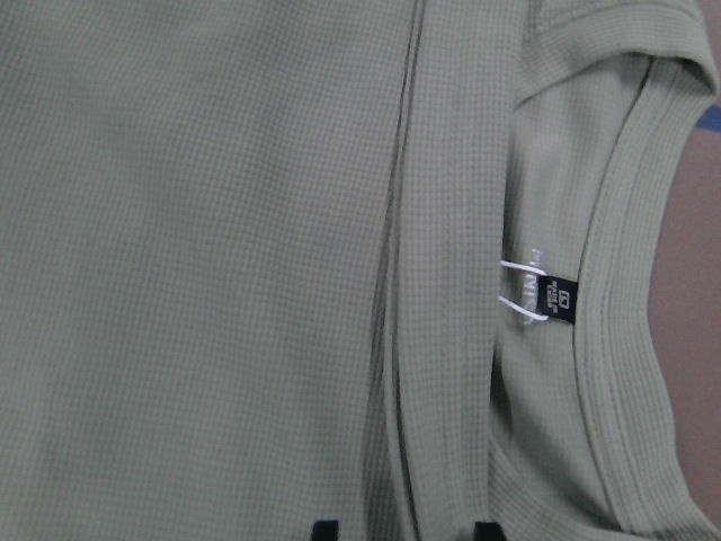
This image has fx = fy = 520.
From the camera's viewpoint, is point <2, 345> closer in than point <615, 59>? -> yes
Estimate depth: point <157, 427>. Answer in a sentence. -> The distance between the lens and point <157, 427> is 160 millimetres.
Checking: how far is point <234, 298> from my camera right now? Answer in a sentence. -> Point <234, 298> lies at roughly 165 millimetres from the camera.
